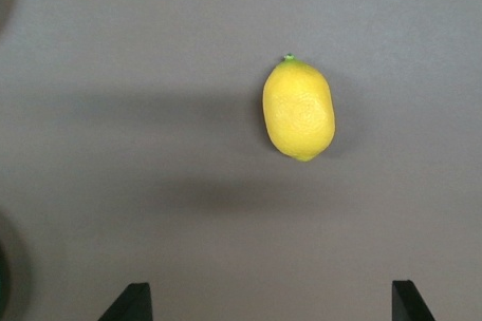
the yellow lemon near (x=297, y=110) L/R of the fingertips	right
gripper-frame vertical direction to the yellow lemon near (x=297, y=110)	up
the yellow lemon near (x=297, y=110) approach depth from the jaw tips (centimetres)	18
